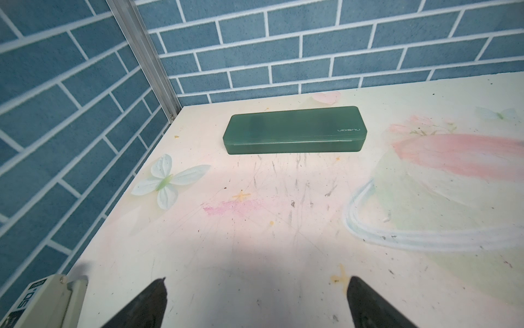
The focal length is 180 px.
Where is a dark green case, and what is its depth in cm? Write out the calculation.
Position in the image: (295, 129)
Opposite edges: (225, 131), (366, 128)
Span in the image = sqrt((366 - 225)^2 + (131 - 128)^2) = 141 px
Actual span ≈ 20.1 cm
Depth = focal length * actual span / span in the image = 180 * 20.1 / 141 = 25.7 cm
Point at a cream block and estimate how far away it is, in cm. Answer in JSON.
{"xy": [42, 304], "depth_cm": 15.4}
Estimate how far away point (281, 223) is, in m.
0.200
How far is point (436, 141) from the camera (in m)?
0.238
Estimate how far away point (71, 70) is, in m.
0.265
